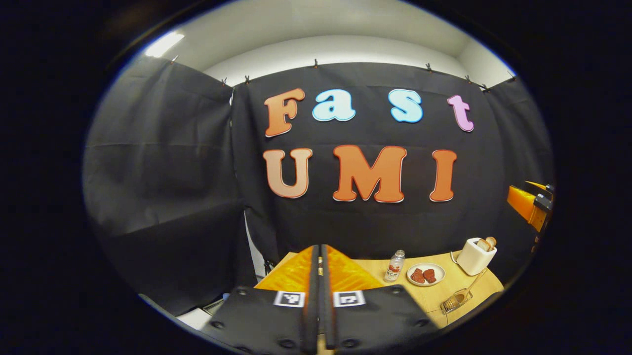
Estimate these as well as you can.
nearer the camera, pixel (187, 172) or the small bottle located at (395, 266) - the small bottle located at (395, 266)
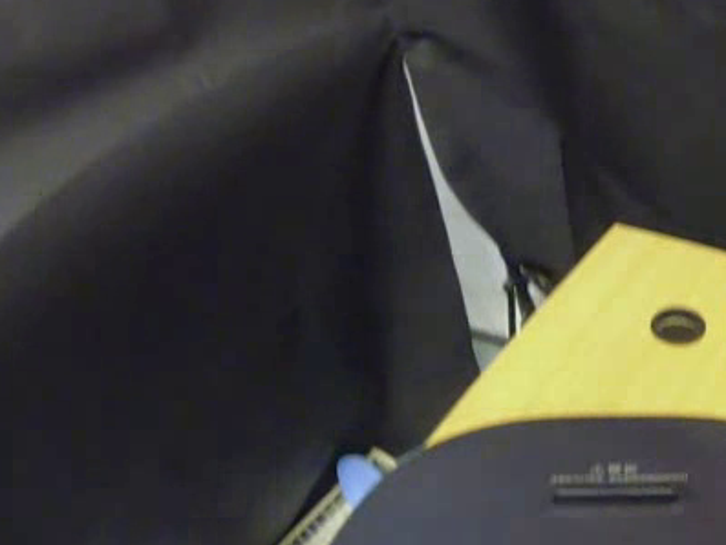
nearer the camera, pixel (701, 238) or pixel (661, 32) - pixel (661, 32)
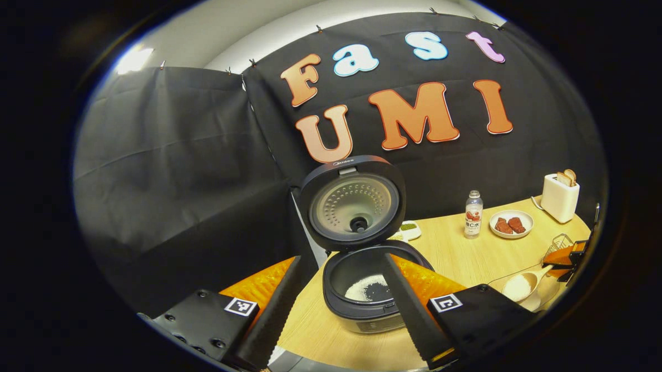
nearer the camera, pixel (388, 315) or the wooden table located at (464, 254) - pixel (388, 315)
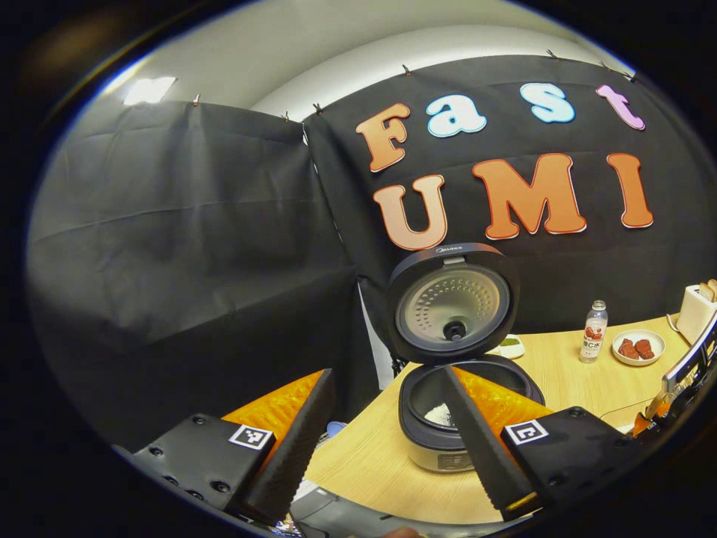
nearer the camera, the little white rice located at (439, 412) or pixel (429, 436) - pixel (429, 436)
